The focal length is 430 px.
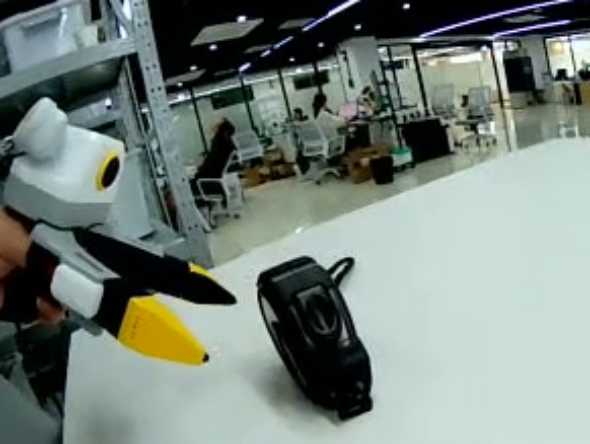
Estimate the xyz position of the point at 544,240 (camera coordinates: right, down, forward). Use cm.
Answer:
(26.9, 1.5, 40.9)

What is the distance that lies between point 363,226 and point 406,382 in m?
0.397

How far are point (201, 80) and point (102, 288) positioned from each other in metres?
5.689

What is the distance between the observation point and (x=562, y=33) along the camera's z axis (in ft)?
14.838

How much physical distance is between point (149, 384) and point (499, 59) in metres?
5.721

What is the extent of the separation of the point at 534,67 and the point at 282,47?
11.041ft

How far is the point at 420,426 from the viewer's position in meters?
0.216

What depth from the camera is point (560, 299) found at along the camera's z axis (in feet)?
0.959

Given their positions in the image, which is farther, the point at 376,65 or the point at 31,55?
the point at 376,65

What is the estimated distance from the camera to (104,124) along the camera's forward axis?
2.179m

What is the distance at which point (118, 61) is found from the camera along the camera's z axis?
42.45 inches

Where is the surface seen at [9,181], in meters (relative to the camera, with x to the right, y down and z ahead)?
(-0.195, -0.032, 0.244)

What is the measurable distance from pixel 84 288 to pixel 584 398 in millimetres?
289

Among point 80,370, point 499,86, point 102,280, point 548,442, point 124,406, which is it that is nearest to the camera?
point 548,442

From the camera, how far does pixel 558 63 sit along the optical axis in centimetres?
468.6

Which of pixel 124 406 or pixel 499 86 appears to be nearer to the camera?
pixel 124 406

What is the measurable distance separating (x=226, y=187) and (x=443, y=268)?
397.3 cm

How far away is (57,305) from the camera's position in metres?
0.270

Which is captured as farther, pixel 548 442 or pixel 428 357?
pixel 428 357

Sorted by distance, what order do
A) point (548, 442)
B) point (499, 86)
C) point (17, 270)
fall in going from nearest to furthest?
point (548, 442) < point (17, 270) < point (499, 86)

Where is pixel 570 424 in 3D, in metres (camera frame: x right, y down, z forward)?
(0.144, 0.106, 0.173)

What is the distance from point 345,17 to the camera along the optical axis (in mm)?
5273

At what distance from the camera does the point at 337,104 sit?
5.349 metres
